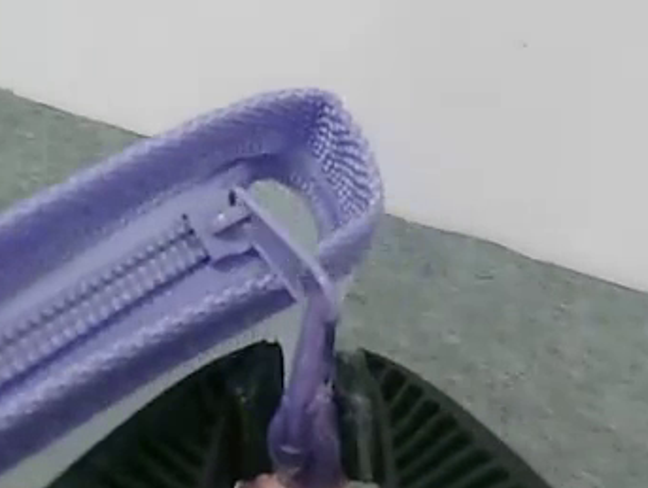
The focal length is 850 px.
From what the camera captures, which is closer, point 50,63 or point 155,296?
point 155,296

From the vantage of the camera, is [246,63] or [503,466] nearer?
[503,466]

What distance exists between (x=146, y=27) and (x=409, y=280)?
0.21 m

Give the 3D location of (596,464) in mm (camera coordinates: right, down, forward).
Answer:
(128, 103, 400)

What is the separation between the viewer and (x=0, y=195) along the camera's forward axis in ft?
1.43

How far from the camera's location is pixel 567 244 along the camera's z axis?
20.82 inches

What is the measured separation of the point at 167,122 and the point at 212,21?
0.241 ft

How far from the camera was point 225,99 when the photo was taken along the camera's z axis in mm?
512

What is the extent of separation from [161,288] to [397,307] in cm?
34.6

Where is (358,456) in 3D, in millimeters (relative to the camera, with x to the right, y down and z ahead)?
(4, 28, 112)

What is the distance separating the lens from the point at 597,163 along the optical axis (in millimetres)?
494

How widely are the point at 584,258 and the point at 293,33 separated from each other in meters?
0.23

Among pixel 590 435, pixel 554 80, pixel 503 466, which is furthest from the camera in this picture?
pixel 554 80

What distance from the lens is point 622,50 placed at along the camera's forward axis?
455 mm

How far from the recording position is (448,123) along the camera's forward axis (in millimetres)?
496

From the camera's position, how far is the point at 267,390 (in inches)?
4.59

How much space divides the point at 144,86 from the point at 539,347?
0.28 meters

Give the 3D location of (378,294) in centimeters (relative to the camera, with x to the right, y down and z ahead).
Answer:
(2.9, 2.7, 45.6)

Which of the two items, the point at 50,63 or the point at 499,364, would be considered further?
the point at 50,63

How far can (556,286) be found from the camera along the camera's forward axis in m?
0.51

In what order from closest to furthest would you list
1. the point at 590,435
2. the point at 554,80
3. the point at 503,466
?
1. the point at 503,466
2. the point at 590,435
3. the point at 554,80

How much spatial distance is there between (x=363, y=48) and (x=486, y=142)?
9.2 centimetres

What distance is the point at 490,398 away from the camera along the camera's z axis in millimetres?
416
